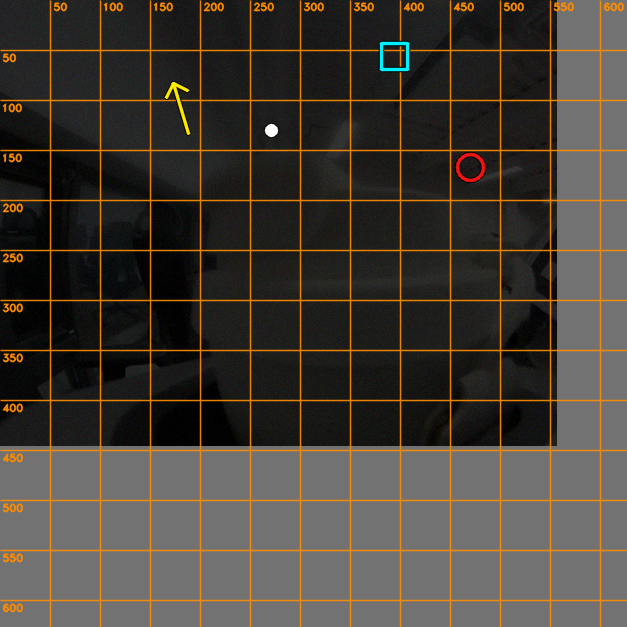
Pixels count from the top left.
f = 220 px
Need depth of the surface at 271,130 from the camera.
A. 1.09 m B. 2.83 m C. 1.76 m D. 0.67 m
B. 2.83 m
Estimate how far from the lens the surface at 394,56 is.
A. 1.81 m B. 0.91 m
A. 1.81 m
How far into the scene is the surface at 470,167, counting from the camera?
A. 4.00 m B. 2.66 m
A. 4.00 m
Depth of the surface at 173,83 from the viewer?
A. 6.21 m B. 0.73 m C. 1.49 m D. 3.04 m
C. 1.49 m
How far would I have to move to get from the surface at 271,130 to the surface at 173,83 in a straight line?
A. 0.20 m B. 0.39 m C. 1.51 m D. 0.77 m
C. 1.51 m
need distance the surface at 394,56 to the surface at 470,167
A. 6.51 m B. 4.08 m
B. 4.08 m
